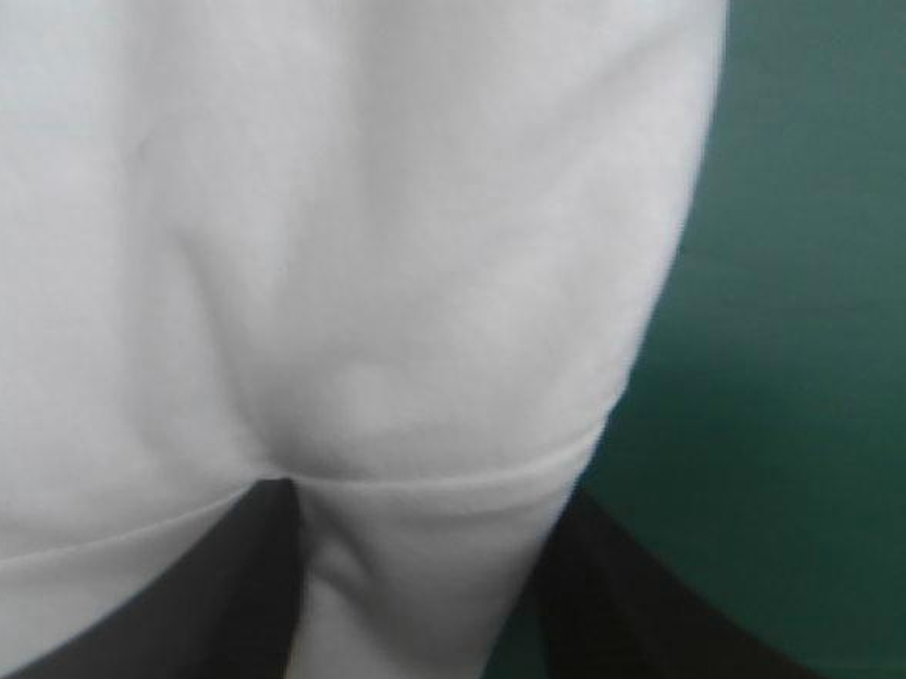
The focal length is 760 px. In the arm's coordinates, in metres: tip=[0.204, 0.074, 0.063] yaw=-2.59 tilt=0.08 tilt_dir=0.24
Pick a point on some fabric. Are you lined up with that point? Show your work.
Fabric: pixel (342, 247)
Going straight down, the gripper lands at: (419, 533)
Gap right in the image ~ -0.011 m
Gap up in the image ~ 0.048 m
Image right, in the arm's axes = (cos(yaw), sin(yaw)) = (cos(-2.59), sin(-2.59)) = (-0.852, -0.524)
Image up, in the arm's axes = (-sin(yaw), cos(yaw)) = (0.524, -0.852)
Move = gap right * image right + gap up * image up = -0.011 * (-0.852, -0.524) + 0.048 * (0.524, -0.852) = (0.035, -0.035) m
New position = tip + move = (0.204, 0.074) + (0.035, -0.035) = (0.239, 0.039) m
Length of the move = sqrt(0.035**2 + (-0.035)**2) = 0.049 m
Lined up (within 0.02 m)? 0.049 >= 0.02, so no
